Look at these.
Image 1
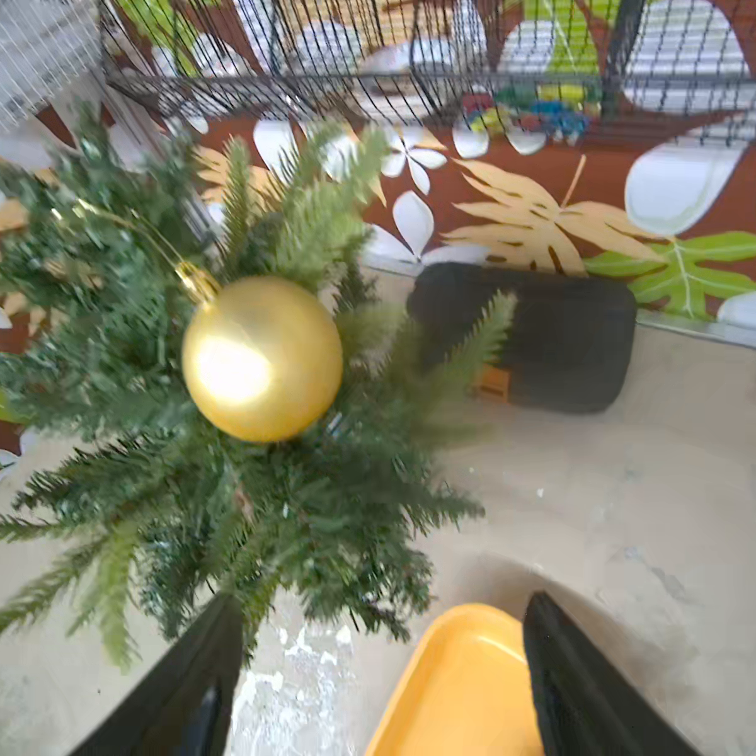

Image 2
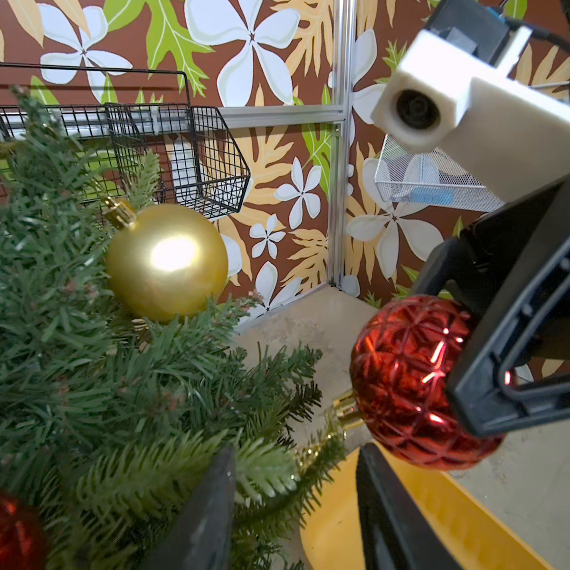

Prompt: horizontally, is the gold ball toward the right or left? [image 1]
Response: left

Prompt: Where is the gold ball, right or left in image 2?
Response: left

